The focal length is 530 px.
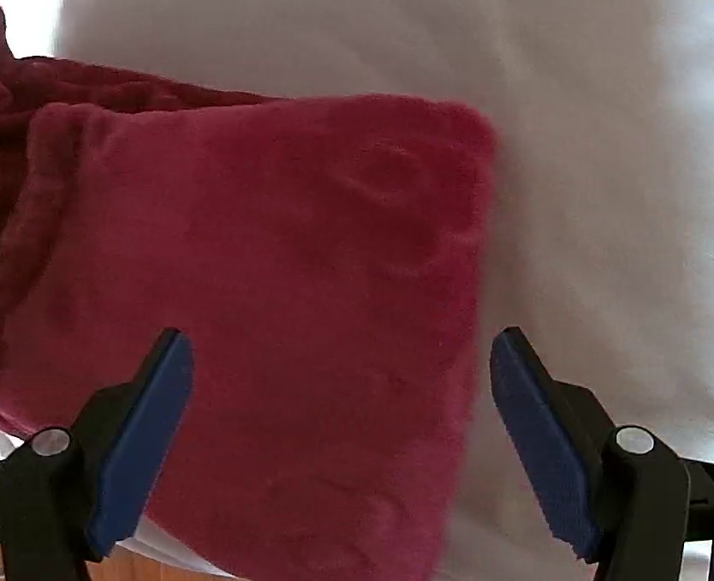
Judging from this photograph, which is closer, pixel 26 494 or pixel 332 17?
pixel 26 494

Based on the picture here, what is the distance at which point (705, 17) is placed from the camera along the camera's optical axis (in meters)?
0.20

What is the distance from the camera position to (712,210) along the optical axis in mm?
199

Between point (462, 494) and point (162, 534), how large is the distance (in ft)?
0.55

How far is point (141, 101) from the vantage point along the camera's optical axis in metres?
0.26

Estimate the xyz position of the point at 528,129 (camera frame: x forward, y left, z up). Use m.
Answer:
(0.232, -0.081, 0.073)

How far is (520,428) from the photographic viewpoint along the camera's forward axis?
0.10 meters

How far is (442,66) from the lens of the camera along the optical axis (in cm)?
24.8

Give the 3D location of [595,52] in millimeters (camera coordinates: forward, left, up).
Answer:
(223, -119, 112)

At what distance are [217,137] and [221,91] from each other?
0.06 meters

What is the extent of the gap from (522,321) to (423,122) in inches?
3.73

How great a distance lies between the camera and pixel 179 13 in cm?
31.2

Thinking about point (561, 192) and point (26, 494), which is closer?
point (26, 494)

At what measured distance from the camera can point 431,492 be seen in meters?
0.21

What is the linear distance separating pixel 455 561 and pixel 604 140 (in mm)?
205

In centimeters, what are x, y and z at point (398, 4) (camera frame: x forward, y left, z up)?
(25.9, -2.4, 15.4)

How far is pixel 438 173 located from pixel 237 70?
15.5 centimetres

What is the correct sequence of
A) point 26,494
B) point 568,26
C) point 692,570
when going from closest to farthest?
point 26,494
point 692,570
point 568,26

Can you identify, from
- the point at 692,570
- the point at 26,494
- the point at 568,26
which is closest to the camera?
the point at 26,494

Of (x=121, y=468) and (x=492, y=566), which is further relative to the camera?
(x=492, y=566)

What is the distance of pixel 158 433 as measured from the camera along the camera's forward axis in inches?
3.87

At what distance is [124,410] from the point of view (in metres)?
0.09

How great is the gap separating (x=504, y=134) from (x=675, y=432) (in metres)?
0.16
